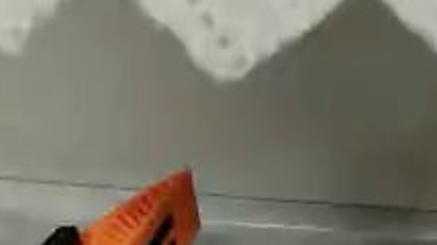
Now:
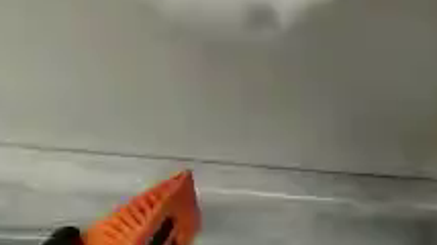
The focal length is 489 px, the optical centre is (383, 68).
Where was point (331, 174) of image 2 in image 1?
[324, 206]
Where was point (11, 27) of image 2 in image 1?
[31, 68]
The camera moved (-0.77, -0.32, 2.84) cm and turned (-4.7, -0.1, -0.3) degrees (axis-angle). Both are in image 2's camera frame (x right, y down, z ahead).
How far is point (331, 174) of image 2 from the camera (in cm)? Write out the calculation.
Match in image 1: (324, 206)
Lens distortion: small
Corrected for the turn = (324, 206) rotated by (4.7, 0.1, 0.3) degrees = (325, 163)
Disparity in y = 163 - 174 = -11 px
Pixels from centre = 163 - 68 = 95 px
Depth = (focal length * move down - pixels from centre * move ahead) / disparity = (489 * (-0.32) - 95 * 2.84) / (-11) = (-156.48 - 269.8) / (-11) = -426.28 / (-11) = 38.8 cm
